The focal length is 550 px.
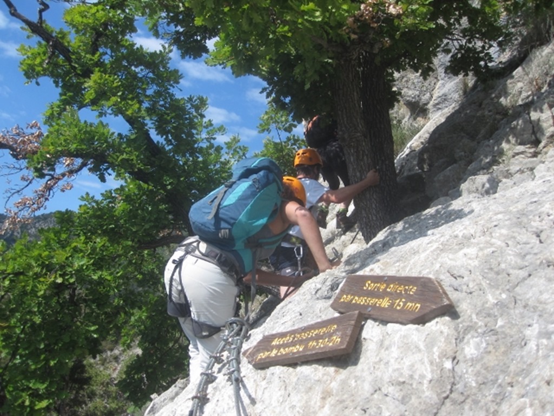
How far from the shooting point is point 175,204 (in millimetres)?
8133

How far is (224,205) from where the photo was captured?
4.38 meters

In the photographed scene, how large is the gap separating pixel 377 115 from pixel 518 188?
2.95 metres

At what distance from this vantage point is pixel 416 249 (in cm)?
422

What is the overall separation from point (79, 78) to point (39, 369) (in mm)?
4169

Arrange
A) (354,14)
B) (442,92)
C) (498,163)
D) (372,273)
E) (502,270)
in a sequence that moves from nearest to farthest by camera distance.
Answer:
(502,270) < (372,273) < (354,14) < (498,163) < (442,92)

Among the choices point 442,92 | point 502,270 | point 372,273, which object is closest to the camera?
point 502,270

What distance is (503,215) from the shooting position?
158 inches

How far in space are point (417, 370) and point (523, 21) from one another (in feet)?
28.1

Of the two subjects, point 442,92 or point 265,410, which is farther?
point 442,92

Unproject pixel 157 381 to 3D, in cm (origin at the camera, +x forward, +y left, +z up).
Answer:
(859, 186, -271)

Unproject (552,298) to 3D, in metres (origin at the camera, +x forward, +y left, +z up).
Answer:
(3.07, -1.54, -0.50)

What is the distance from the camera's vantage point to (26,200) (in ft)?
27.4

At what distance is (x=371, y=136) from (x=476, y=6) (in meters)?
3.67

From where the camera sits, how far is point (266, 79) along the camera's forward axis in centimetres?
788

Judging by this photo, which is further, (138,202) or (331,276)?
(138,202)

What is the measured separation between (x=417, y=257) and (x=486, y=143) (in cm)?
387

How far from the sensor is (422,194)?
7910 millimetres

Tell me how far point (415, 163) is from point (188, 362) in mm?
4715

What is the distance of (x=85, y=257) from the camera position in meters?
7.09

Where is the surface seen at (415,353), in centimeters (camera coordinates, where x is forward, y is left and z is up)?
(318, -80, -84)

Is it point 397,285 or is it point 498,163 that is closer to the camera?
point 397,285

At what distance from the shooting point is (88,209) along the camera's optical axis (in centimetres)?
754
